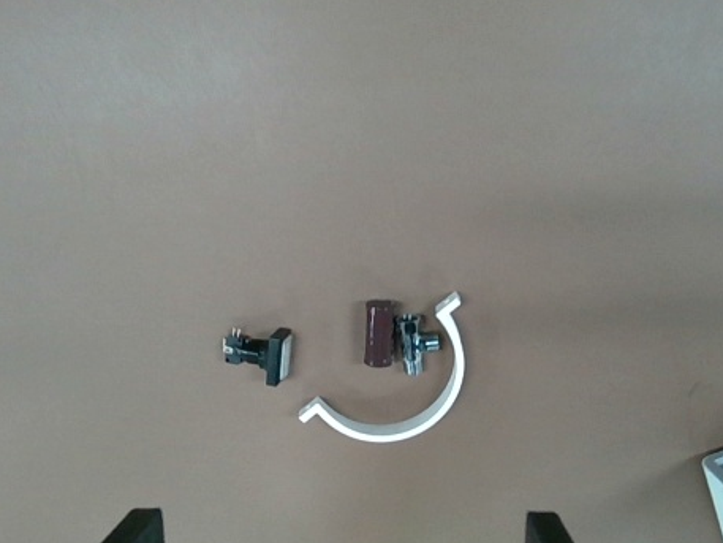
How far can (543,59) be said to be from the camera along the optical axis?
0.55 meters

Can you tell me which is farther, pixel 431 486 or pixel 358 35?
pixel 431 486

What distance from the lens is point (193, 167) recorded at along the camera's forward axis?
574 millimetres

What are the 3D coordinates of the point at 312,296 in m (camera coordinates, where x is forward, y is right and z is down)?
(0.599, -0.047, 0.025)

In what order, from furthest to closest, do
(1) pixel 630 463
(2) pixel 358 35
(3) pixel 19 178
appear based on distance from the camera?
(1) pixel 630 463, (3) pixel 19 178, (2) pixel 358 35

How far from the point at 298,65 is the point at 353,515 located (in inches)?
18.08

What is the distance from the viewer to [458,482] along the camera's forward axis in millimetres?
641

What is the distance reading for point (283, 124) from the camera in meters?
0.56

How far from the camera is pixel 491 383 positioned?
61.4 centimetres

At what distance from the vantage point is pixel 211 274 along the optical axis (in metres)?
0.60

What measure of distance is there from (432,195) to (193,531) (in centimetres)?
44.5

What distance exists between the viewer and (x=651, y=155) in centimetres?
56.1

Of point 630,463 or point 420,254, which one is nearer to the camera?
point 420,254

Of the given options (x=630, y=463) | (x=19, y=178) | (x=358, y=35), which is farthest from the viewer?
(x=630, y=463)

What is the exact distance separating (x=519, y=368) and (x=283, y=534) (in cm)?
31.6

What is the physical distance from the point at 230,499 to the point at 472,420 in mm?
275

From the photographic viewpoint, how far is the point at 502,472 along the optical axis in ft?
2.09

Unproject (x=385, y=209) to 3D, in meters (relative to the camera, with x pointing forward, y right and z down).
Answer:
(0.578, 0.023, -0.057)

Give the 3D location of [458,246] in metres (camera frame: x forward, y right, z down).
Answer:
(0.584, 0.092, -0.023)

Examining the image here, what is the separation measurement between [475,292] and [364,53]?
0.789ft

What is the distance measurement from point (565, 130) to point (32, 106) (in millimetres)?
479

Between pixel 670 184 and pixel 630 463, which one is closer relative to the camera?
pixel 670 184

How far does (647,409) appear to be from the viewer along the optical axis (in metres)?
0.62
